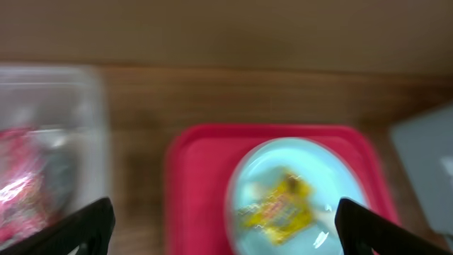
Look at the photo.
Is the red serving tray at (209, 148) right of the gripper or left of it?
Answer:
left
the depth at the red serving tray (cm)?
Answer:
29.6
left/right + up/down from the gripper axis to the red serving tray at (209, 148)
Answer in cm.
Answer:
2.1 to the left; 8.1 down
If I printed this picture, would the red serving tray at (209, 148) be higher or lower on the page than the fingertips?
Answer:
higher
